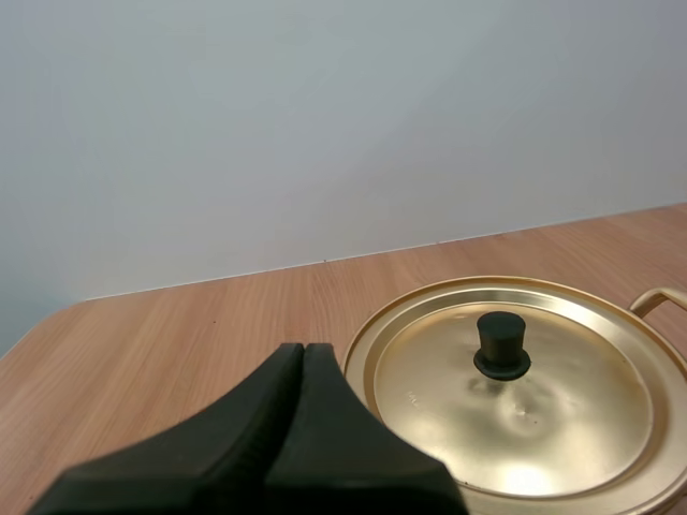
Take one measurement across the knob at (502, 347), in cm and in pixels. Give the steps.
Actual size ~ 3.4 cm
Edge pixels: (502, 311), (502, 380)
Size in the image = 380 - 311 = 69 px
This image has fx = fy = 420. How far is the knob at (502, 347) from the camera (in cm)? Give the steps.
Distance from the camera = focal length * actual size / size in the image = 420 * 3.4 / 69 = 20.7 cm
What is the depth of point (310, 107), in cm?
42.5
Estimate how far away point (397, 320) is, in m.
0.265
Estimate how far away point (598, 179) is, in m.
0.486
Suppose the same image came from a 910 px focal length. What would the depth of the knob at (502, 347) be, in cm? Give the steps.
Distance from the camera = focal length * actual size / size in the image = 910 * 3.4 / 69 = 44.8 cm
